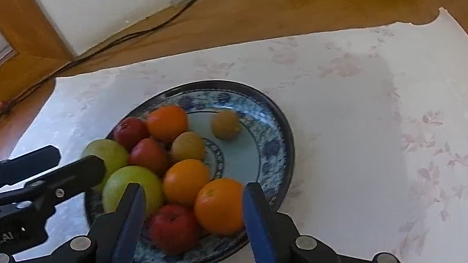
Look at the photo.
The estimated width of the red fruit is 3.2 centimeters.
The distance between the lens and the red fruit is 16.1 centimeters.
